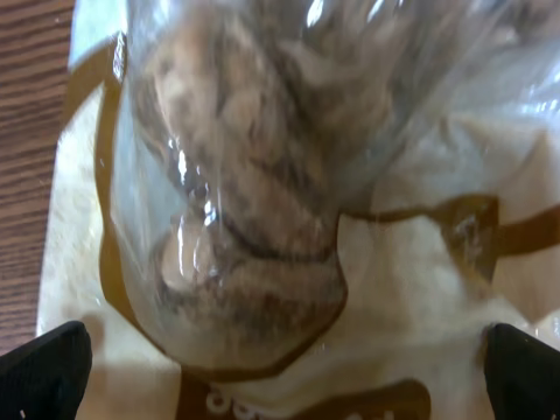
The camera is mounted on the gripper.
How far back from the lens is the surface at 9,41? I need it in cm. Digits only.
11.1
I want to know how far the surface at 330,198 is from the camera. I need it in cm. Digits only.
10.1
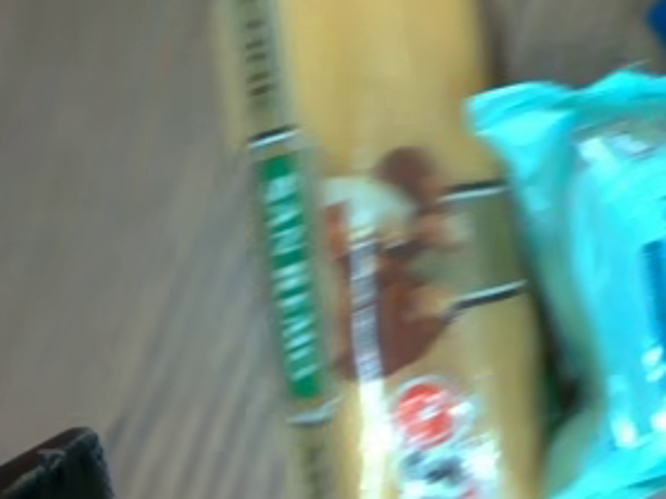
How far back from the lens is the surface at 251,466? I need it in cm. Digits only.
26.5
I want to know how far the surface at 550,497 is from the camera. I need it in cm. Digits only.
19.8
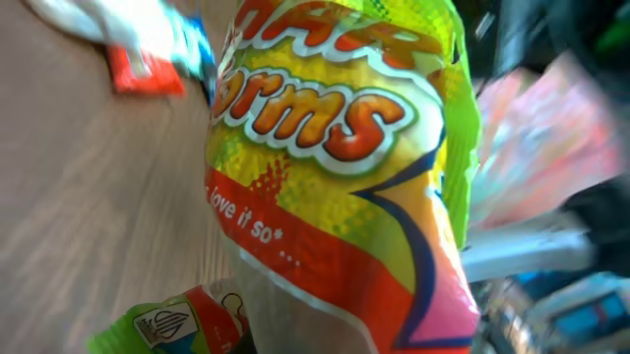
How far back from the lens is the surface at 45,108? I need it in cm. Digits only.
31.7
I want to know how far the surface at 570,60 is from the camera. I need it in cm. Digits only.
24.0
